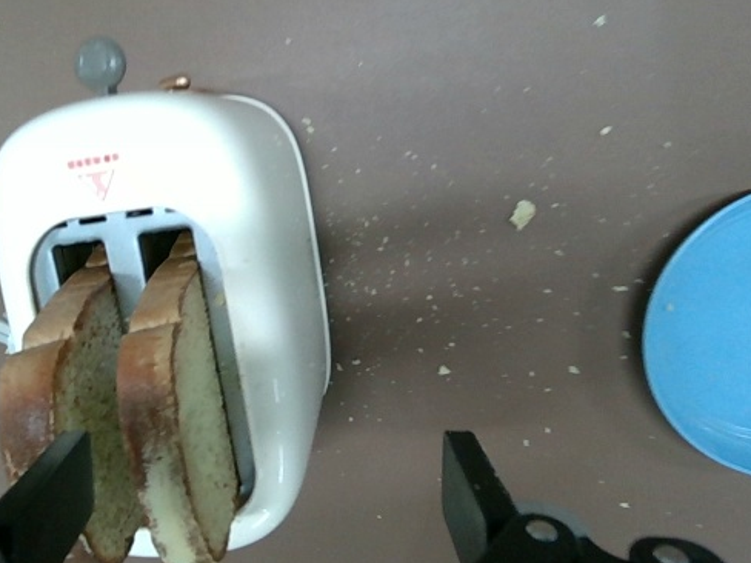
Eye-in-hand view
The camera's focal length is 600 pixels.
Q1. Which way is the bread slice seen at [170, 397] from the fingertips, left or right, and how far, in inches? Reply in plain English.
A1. The lateral move that lines the hand up with the bread slice seen at [170, 397] is 1.4 inches to the left.

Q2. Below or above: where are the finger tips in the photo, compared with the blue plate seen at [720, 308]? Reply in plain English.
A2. In the photo, the finger tips are below the blue plate seen at [720, 308].

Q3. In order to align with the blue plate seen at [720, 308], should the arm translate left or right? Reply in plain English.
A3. Measured against the claw, the blue plate seen at [720, 308] lies right.

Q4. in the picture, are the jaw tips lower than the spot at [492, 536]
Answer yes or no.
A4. No.

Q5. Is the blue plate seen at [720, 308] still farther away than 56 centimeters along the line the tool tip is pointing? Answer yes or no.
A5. no

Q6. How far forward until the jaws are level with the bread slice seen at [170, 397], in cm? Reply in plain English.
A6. Depth-wise, along the approach, the bread slice seen at [170, 397] lies in front of the fingers by 3.2 centimeters.

